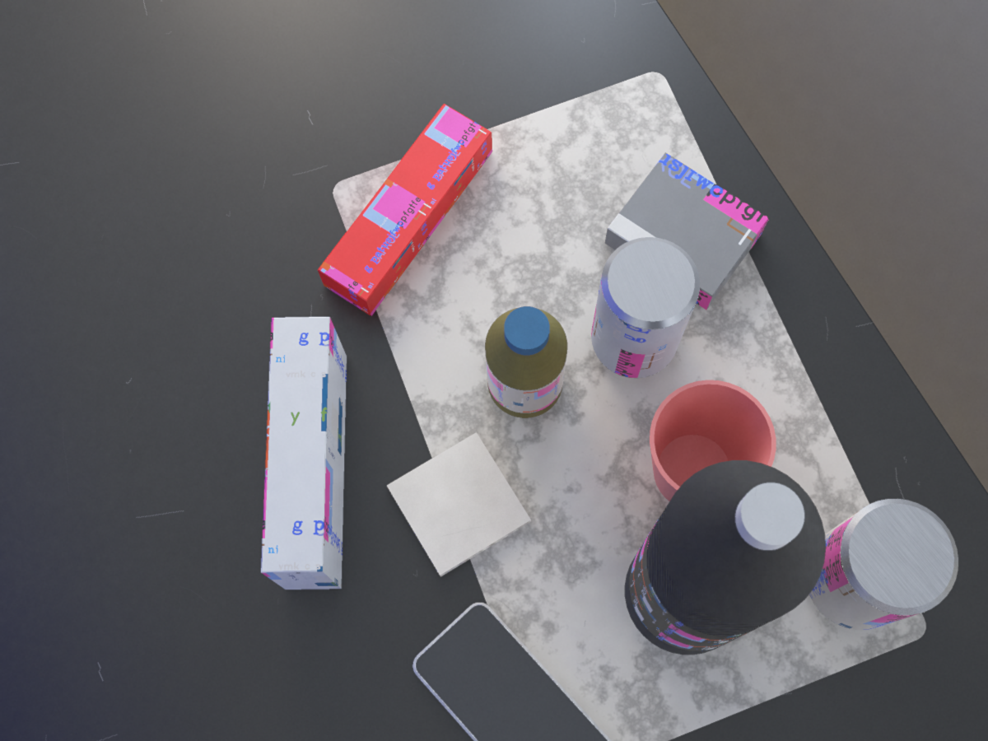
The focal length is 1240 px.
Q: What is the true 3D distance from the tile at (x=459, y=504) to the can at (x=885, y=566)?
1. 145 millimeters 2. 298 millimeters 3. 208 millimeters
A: 2.
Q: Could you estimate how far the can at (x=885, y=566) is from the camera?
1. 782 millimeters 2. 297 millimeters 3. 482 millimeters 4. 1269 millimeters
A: 1.
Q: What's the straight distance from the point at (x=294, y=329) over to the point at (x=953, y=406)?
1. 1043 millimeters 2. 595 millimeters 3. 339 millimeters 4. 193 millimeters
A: 1.
